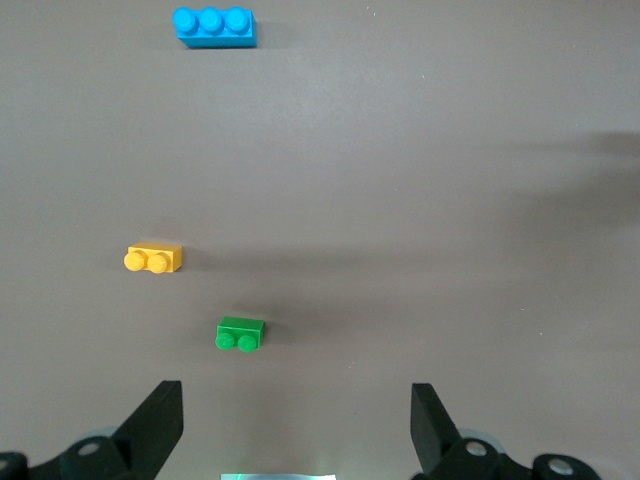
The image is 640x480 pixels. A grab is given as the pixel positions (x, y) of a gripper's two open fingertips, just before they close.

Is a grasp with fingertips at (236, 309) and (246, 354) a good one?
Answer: Yes

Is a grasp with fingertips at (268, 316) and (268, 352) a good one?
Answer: No

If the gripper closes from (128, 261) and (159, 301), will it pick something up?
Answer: No

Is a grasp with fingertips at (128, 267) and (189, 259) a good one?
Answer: Yes

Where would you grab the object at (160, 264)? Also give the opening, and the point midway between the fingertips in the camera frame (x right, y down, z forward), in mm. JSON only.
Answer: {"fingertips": [[140, 234], [169, 276]], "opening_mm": 72, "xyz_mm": [-241, 16, 554]}

